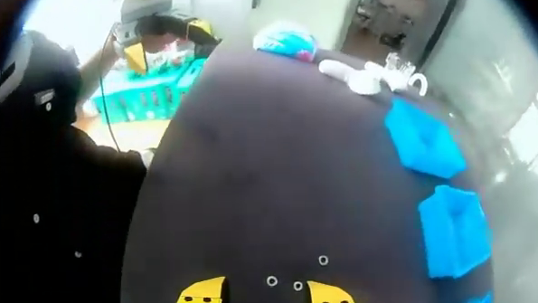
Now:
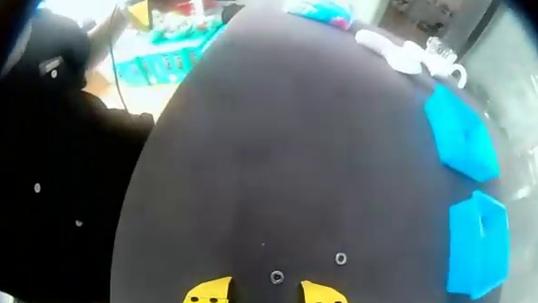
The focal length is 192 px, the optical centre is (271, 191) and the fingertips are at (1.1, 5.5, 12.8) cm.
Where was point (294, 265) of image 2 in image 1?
[284, 269]
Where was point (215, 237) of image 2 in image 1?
[213, 252]
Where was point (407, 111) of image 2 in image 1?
[370, 128]
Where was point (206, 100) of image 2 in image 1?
[194, 139]
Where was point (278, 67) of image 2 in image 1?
[253, 105]
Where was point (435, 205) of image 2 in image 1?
[404, 205]
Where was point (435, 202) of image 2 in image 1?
[404, 202]
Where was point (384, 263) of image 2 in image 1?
[364, 260]
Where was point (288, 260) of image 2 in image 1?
[278, 265]
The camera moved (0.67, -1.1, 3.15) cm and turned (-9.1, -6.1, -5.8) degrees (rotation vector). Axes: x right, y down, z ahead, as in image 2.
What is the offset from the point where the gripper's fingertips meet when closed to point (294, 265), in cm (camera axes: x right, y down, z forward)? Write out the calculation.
Same point in image 1: (284, 269)
Lens distortion: small
With the camera's turn undone = (284, 269) rotated by (9.1, 6.1, 5.8) degrees = (297, 238)
Shift in y = 238 - 265 = -27 px
Pixels from centre = 238 - 191 = 47 px
Depth = (focal length * move down - pixels from centre * move ahead) / shift = (192 * (-1.1) - 47 * 3.15) / (-27) = (-211.2 - 148.05) / (-27) = -359.25 / (-27) = 13.3 cm
Right of the camera ≈ 1.7 cm
Down from the camera ≈ 5.4 cm
From the fingertips = (right, down, depth) - fingertips = (1.7, 5.4, 13.3) - (1.1, 5.5, 12.8) = (0.6, -0.1, 0.5) cm
If I closed now, would that point be between the fingertips? maybe
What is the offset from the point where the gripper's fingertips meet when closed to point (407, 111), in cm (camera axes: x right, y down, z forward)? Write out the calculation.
Same point in image 1: (370, 128)
Lens distortion: too large to triangulate
Depth ≈ 20.4 cm
Right of the camera ≈ 19.3 cm
Down from the camera ≈ -11.4 cm
From the fingertips = (right, down, depth) - fingertips = (19.3, -11.4, 20.4) - (1.1, 5.5, 12.8) = (18.2, -16.9, 7.6) cm
If I closed now, would that point be between the fingertips? no
